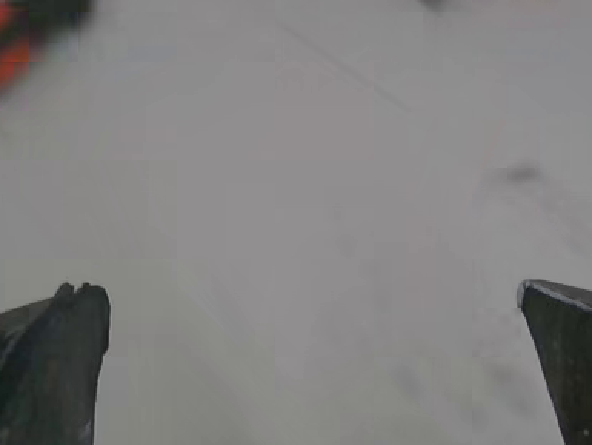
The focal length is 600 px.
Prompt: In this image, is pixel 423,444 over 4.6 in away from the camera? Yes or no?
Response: yes

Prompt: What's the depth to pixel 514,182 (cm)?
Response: 28.2 cm

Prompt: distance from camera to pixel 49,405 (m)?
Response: 0.071 m

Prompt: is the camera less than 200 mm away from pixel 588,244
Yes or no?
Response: no

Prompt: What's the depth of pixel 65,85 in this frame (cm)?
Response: 21.2 cm

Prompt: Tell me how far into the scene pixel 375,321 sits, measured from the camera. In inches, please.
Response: 7.8 in

